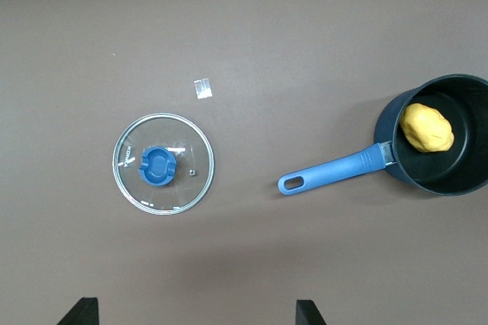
Question: Would a right-to-left scan of this photo reach the lid before the potato?
(A) no
(B) yes
Answer: (A) no

Question: Suppose the potato gets nudged to the right in the picture; would it end up more centred?
(A) no
(B) yes
Answer: (A) no

Question: The lid would vanish from the frame earliest under a pan in which direction, left or right?
(A) right
(B) left
Answer: (A) right

